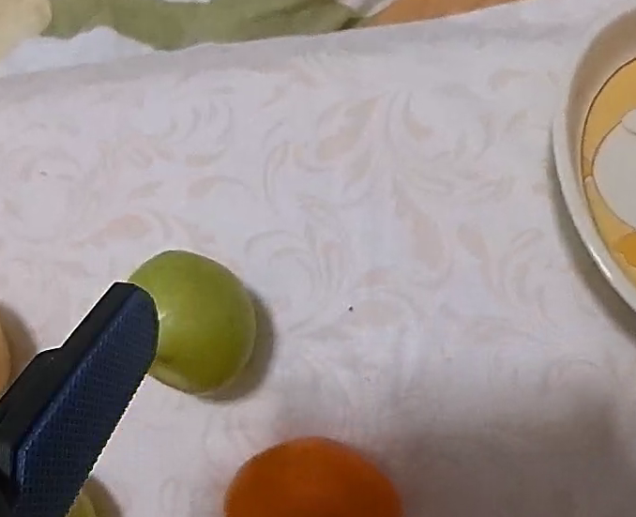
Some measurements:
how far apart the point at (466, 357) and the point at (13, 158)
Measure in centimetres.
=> Just about 24.3 cm.
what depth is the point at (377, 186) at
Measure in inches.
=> Its depth is about 9.9 in.
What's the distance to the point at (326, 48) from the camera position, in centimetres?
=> Depth: 28.6 cm.
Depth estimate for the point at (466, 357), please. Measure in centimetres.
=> It's 22.2 cm away.
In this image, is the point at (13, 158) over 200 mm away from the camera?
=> yes
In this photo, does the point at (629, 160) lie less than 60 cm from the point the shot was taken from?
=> yes
